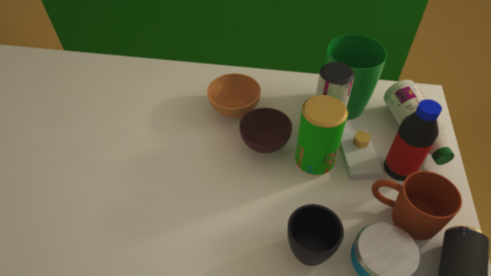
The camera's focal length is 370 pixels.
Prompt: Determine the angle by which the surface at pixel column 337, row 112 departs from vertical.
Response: 90°

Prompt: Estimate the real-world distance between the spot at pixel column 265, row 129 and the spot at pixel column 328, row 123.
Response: 7 inches

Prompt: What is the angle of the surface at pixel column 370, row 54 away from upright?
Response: 1°

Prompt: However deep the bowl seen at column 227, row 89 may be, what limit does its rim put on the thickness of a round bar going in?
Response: 4 inches

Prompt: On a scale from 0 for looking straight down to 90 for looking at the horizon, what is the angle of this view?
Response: 41°

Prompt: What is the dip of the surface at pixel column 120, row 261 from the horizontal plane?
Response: 0°

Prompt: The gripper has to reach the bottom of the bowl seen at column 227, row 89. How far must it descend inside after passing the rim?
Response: 2 inches

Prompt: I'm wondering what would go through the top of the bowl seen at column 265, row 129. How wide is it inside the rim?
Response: 3 inches

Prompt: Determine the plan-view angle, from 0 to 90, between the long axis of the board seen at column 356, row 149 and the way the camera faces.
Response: 3°

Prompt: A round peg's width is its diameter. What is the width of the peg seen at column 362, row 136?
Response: 1 inch

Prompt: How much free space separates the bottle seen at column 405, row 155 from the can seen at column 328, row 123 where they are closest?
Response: 3 inches

